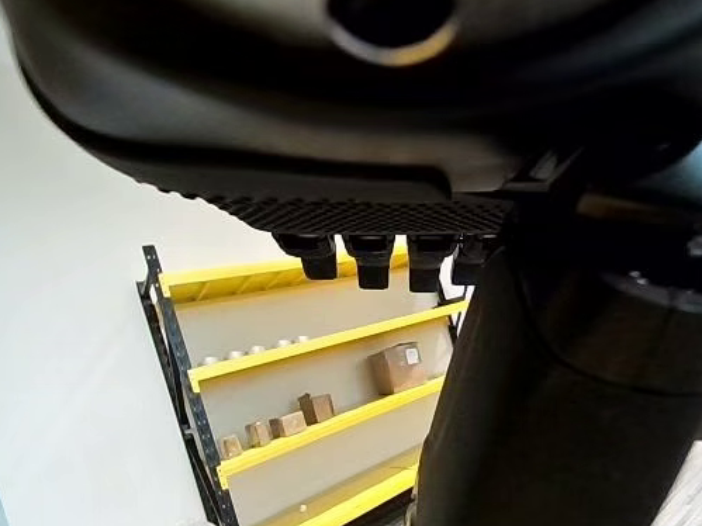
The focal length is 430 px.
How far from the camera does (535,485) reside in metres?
0.063

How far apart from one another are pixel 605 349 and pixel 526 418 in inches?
0.63

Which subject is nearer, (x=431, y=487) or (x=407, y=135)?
(x=407, y=135)

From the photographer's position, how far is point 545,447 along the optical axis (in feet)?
0.199

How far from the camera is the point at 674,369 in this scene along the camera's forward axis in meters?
0.053

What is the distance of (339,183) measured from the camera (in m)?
0.068

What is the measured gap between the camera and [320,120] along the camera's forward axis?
0.057 m

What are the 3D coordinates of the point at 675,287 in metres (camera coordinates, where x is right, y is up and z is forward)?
(0.045, -0.003, 0.054)

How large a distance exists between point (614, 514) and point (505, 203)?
0.055 m

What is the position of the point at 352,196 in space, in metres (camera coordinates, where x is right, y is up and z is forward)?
(0.000, 0.011, 0.072)

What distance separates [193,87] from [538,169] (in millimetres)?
46

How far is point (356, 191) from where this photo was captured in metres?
0.070

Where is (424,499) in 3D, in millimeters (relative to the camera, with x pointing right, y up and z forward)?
(15, -49, 83)

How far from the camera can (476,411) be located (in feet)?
0.224

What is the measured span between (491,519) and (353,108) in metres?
0.069

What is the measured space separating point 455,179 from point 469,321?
0.090ft

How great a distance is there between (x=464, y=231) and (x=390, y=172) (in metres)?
0.031

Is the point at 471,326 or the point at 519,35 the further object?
the point at 471,326

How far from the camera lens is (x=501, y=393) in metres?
0.064

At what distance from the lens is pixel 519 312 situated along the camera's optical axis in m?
0.063

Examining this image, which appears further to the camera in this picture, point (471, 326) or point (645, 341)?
point (471, 326)
